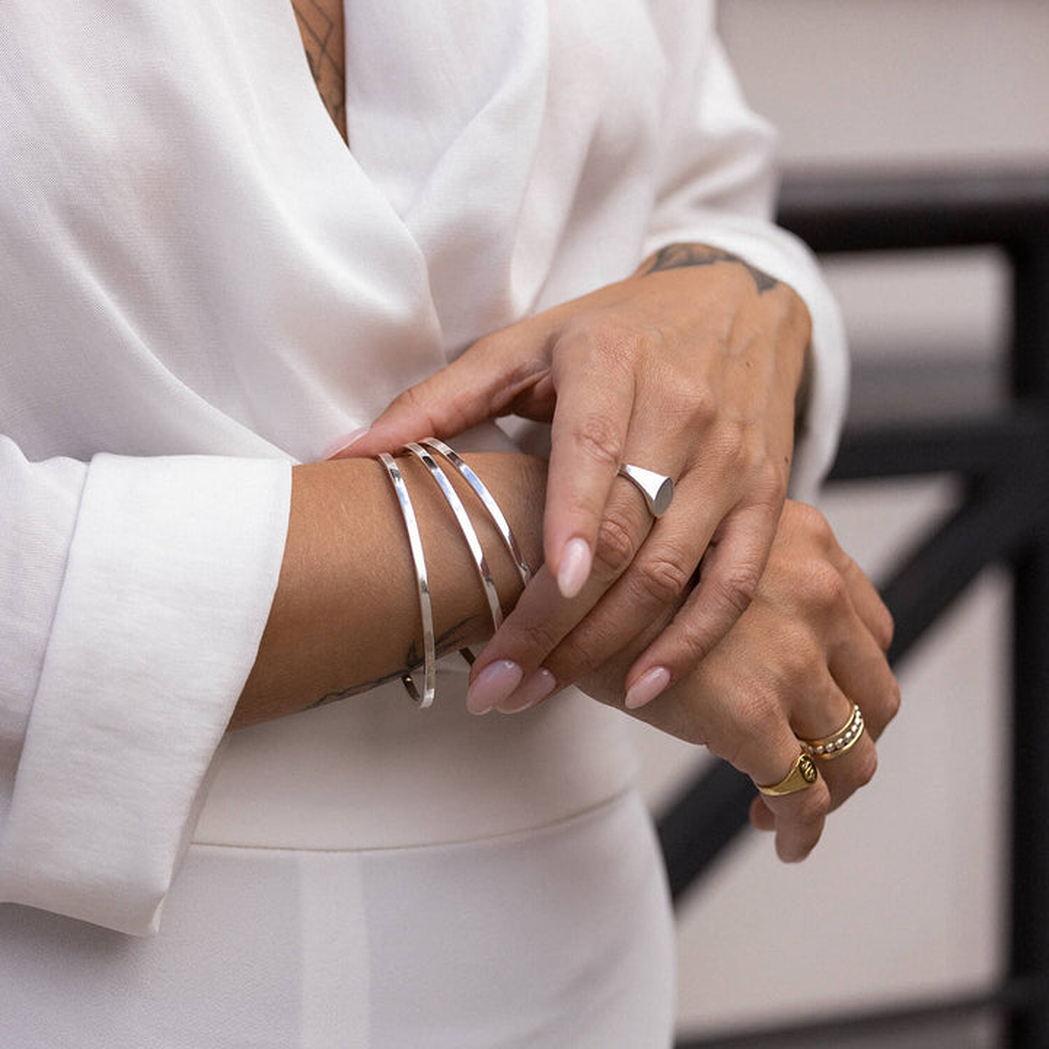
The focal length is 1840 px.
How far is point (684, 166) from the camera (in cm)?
57.8
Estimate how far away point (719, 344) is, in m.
0.476
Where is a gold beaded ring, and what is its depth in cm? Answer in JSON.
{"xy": [837, 739], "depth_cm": 48.1}
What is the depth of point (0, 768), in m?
0.411
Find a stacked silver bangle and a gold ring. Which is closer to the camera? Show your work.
Stacked silver bangle: pixel (468, 536), depth: about 42.1 cm
Gold ring: pixel (794, 778), depth: about 47.3 cm
Depths: 42.1 < 47.3
Answer: stacked silver bangle
